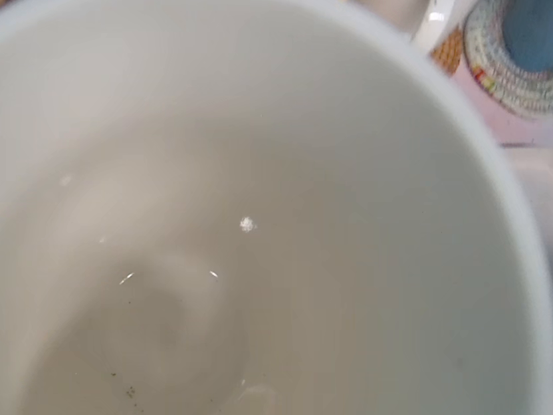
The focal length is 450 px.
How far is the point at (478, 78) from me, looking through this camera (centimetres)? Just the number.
41.1

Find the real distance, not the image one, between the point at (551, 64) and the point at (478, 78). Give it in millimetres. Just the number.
53

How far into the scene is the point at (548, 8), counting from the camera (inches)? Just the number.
14.8

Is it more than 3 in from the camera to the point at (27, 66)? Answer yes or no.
No

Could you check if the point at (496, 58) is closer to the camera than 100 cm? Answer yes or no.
Yes

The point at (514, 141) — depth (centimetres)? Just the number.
40.4

